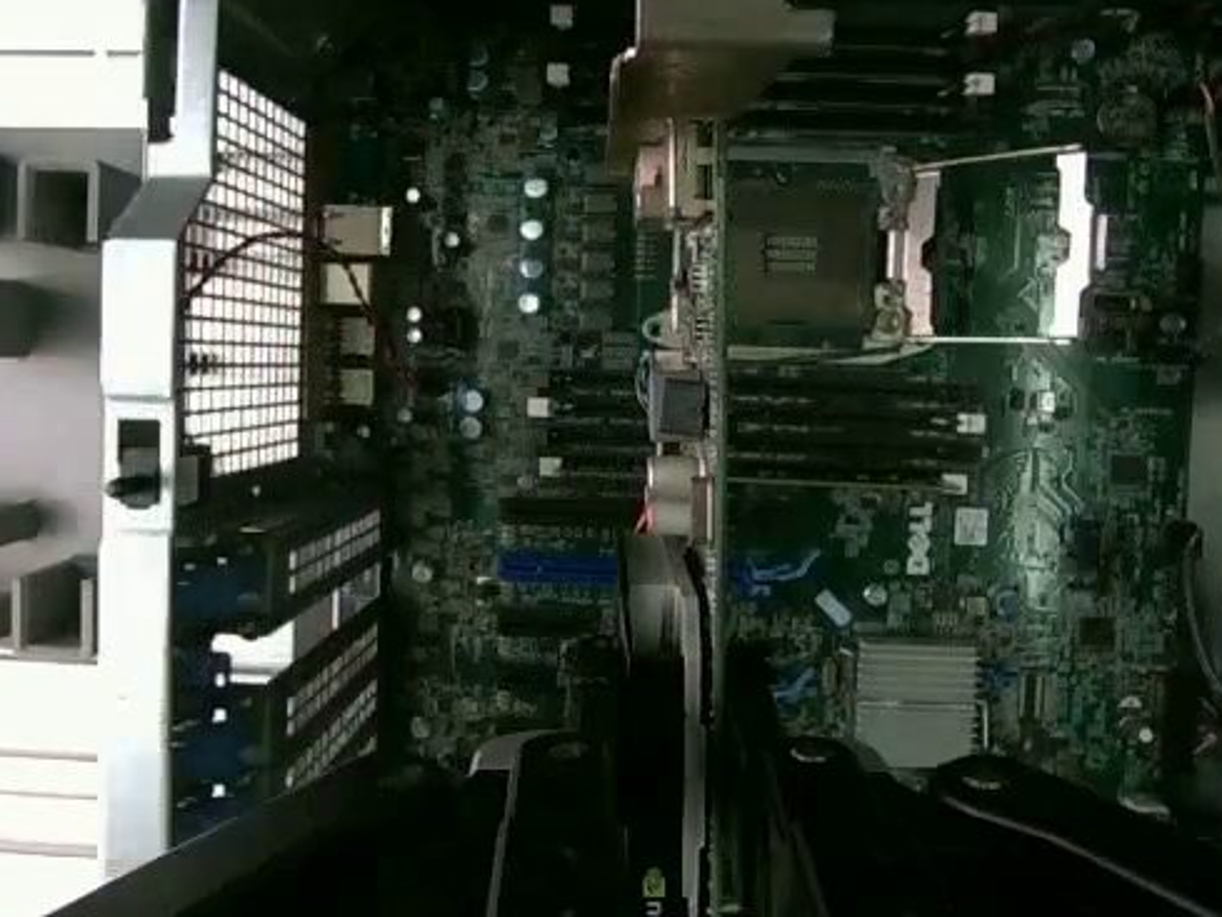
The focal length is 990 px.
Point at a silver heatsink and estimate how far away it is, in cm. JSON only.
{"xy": [913, 683], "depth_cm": 34.6}
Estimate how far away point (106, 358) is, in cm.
21.5
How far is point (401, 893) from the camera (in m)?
0.096
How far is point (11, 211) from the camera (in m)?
0.386
